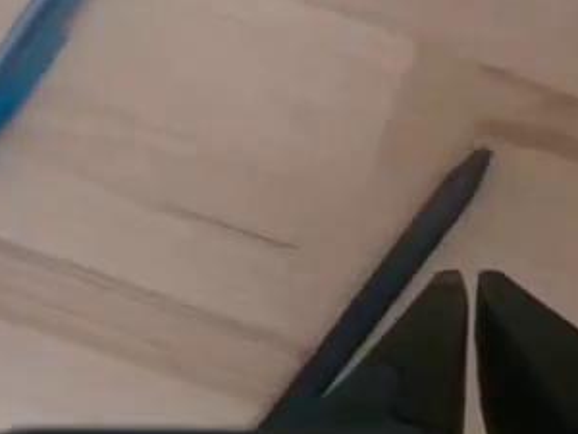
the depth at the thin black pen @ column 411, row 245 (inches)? 6.8 inches
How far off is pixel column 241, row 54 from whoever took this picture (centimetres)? 17.6 centimetres
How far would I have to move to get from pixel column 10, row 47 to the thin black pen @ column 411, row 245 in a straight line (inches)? 4.9 inches
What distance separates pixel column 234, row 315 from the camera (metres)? 0.192 metres
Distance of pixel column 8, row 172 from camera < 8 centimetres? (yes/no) No
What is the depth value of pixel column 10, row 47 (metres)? 0.190 metres
